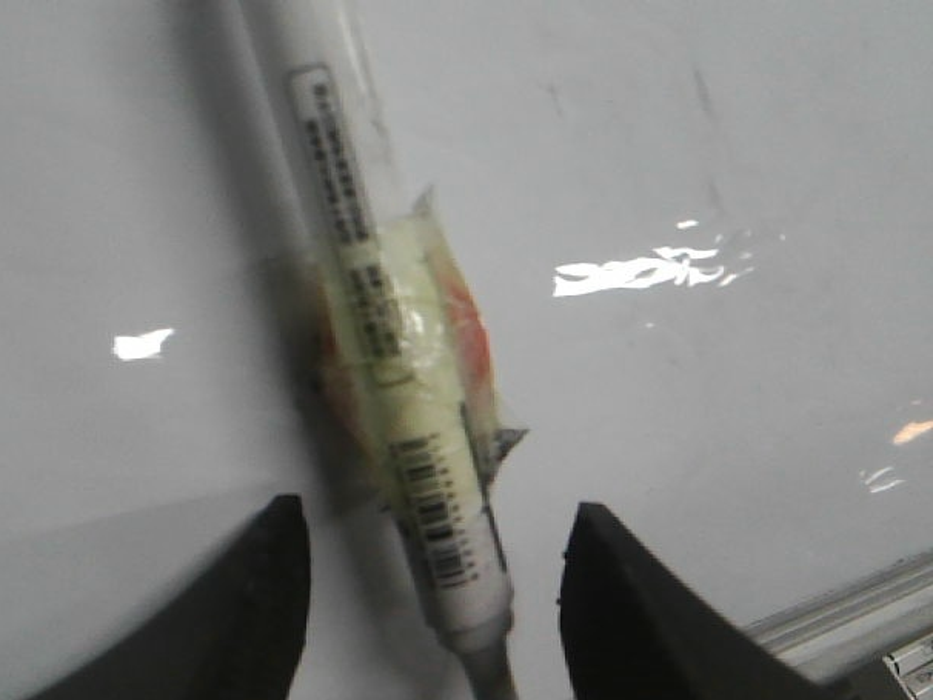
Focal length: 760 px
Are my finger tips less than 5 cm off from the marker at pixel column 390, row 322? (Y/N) Y.
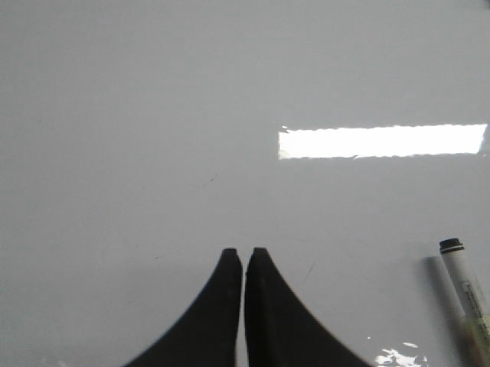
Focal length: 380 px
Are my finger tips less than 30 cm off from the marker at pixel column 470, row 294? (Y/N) Y.
